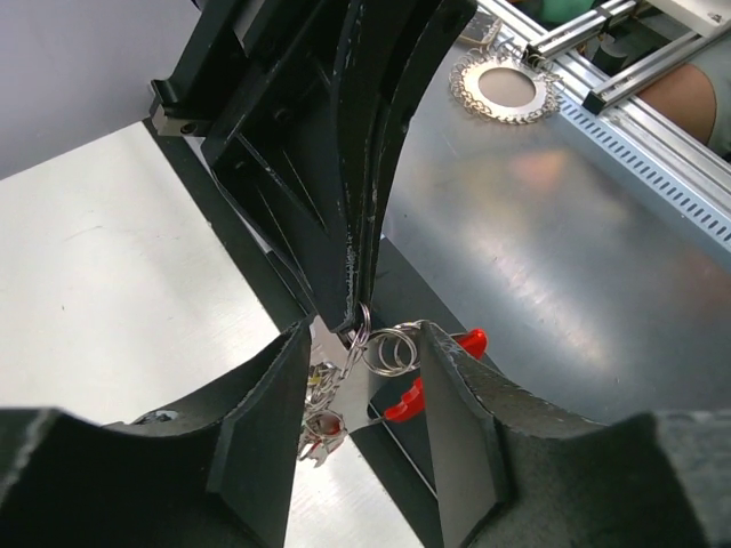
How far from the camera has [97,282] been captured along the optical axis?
1.661 feet

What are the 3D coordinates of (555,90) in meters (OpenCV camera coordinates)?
(0.282, -0.286, 0.668)

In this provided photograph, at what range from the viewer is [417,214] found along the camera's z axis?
1.827ft

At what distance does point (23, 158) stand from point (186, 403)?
0.71 m

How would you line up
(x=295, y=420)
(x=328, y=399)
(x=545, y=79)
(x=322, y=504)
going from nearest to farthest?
(x=295, y=420) → (x=328, y=399) → (x=322, y=504) → (x=545, y=79)

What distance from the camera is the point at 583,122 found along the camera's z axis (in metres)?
0.64

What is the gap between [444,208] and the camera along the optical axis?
56.2 cm

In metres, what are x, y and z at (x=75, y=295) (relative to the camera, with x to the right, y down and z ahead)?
(-0.327, 0.016, 0.498)

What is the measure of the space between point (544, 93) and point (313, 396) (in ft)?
2.09

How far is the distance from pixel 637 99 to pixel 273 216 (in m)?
0.71

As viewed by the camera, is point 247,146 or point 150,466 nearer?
point 150,466

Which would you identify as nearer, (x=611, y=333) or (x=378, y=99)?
(x=378, y=99)

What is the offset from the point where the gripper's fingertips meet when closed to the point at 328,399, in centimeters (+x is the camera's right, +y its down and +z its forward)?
(-1.6, 3.6, 5.3)

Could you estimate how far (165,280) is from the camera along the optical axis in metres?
0.51

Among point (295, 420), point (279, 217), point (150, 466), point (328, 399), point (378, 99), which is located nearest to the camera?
point (150, 466)

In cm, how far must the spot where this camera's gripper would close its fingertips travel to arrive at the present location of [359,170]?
5.4

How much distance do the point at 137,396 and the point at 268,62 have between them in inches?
16.24

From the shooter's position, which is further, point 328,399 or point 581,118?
point 581,118

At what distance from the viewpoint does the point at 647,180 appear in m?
0.59

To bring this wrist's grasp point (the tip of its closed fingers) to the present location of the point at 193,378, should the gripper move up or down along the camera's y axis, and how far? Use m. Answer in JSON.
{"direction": "down", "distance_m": 0.083}

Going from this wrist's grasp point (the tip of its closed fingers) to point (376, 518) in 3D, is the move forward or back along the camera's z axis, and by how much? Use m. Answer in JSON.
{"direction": "forward", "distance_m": 0.252}

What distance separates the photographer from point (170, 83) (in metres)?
0.15

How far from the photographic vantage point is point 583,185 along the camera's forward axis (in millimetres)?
588

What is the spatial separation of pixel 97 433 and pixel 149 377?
471mm

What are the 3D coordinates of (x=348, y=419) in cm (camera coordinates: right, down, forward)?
(-0.9, 6.8, 22.1)

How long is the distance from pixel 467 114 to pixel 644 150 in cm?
25.1

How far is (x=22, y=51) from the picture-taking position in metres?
0.53
